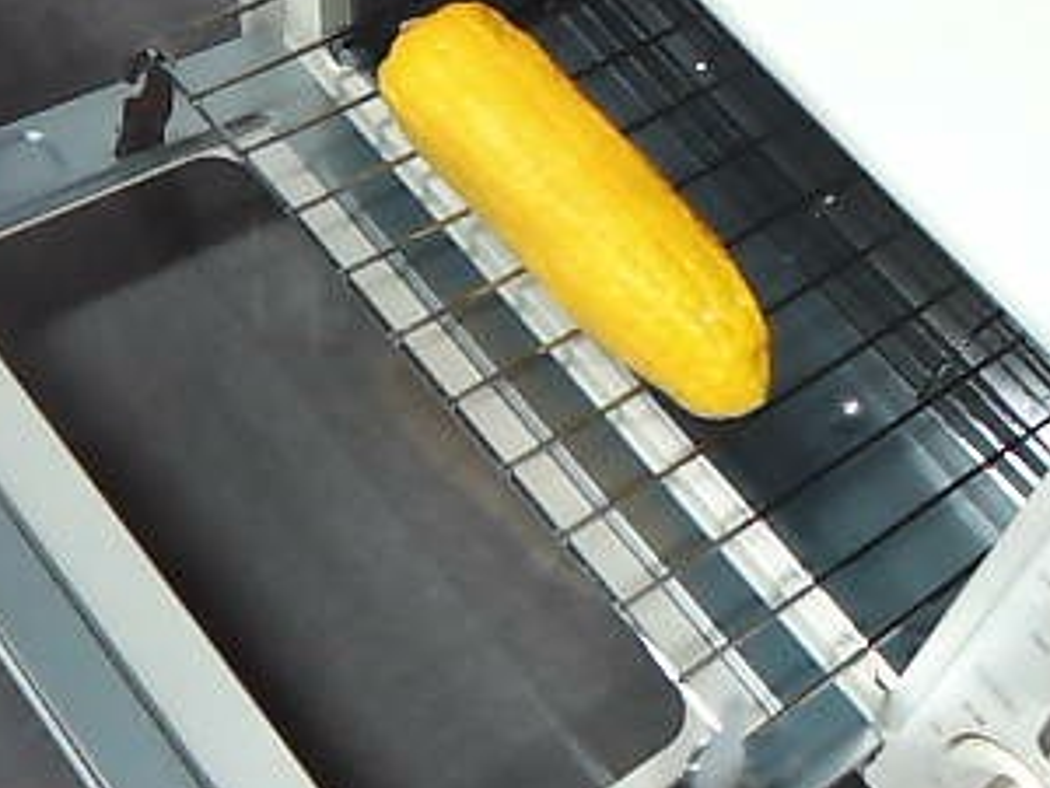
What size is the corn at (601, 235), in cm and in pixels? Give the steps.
Real size ≈ 13.1 cm
Endpoints: (403, 26), (762, 405)
Size in pixels = √((762 − 403)² + (405 − 26)²) = 522 px
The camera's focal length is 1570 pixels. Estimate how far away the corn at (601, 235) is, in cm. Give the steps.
Distance from the camera = focal length × real size ÷ size in pixels = 1570 × 13.1 ÷ 522 = 39.4 cm
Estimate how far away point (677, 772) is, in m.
0.43
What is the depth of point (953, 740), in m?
0.37
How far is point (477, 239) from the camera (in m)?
0.46
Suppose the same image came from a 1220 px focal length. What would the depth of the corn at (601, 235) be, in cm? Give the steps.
Distance from the camera = focal length × real size ÷ size in pixels = 1220 × 13.1 ÷ 522 = 30.6 cm
